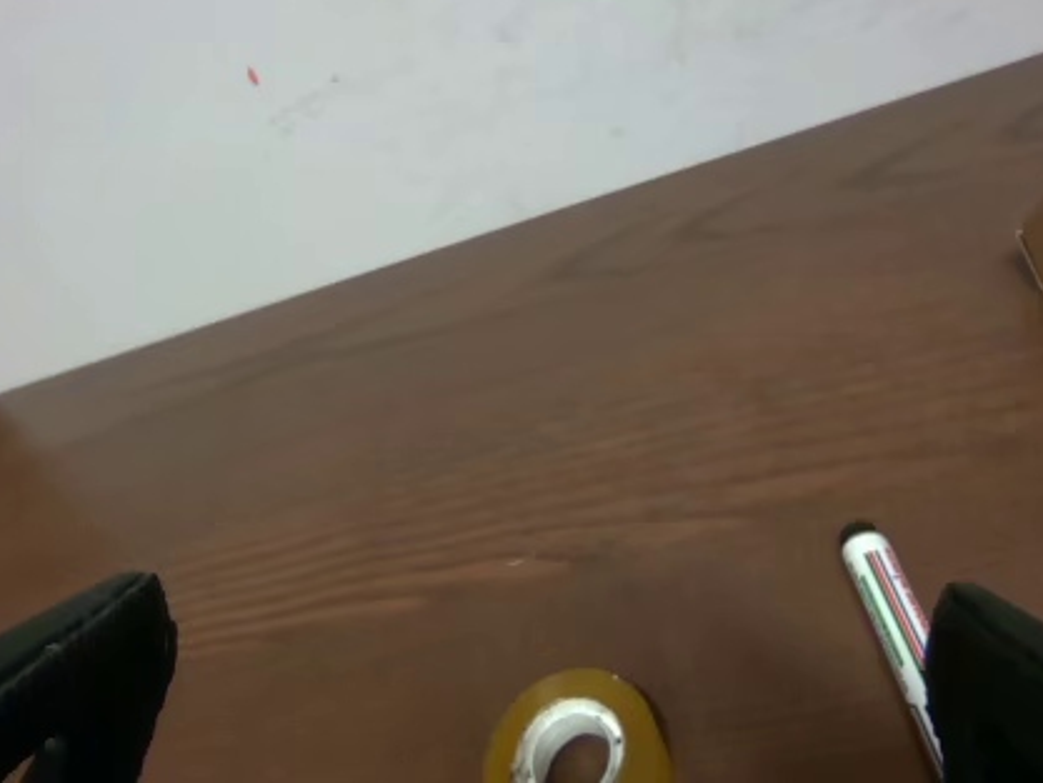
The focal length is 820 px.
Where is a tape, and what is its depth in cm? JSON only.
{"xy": [581, 704], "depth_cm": 25.2}
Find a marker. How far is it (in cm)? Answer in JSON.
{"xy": [894, 611], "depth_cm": 24.5}
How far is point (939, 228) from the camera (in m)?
0.43
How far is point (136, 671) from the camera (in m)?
0.09
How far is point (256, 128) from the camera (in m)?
0.56
